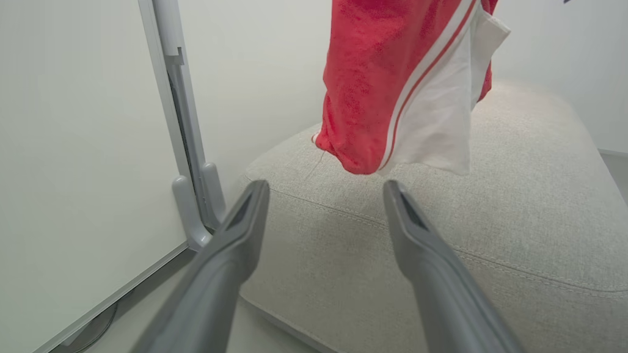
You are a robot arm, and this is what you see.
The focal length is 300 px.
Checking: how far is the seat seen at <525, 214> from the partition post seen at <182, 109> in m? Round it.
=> 0.63 meters
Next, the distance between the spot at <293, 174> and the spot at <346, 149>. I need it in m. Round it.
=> Best guess: 0.24 meters.
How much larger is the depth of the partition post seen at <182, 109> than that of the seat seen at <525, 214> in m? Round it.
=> About 0.33 meters further away.
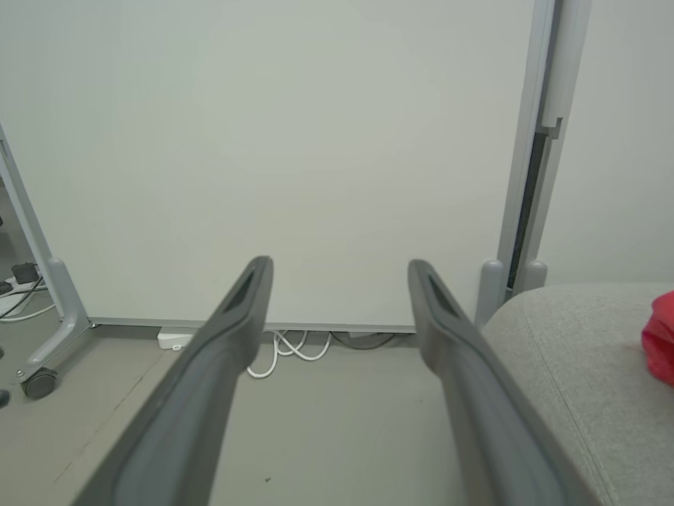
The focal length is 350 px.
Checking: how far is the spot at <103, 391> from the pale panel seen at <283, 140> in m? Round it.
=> 0.65 meters
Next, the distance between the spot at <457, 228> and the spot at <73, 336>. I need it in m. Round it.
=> Best guess: 0.89 meters.
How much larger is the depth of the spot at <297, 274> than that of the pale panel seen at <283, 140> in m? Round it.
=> About 0.12 meters further away.
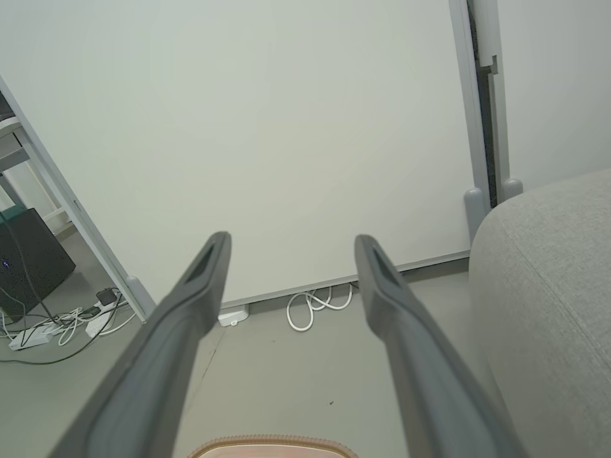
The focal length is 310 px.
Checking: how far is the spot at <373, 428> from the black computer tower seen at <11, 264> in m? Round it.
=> 1.91 meters
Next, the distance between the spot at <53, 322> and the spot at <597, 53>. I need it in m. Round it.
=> Best guess: 1.98 meters.
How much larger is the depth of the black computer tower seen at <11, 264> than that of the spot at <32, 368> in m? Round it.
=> About 0.42 meters further away.
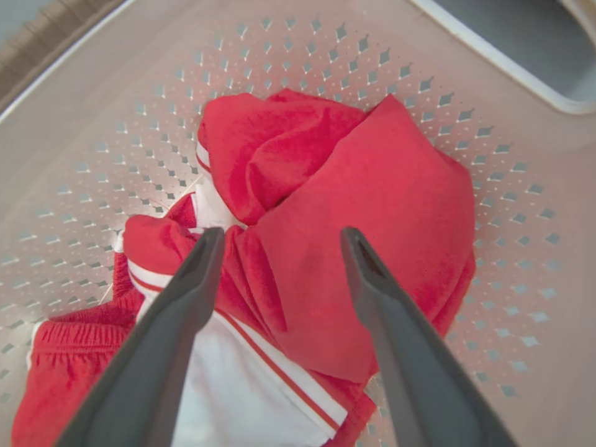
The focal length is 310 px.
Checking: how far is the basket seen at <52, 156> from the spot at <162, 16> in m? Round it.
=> 0.08 meters
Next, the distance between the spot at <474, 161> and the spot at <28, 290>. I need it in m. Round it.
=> Best guess: 0.25 meters.
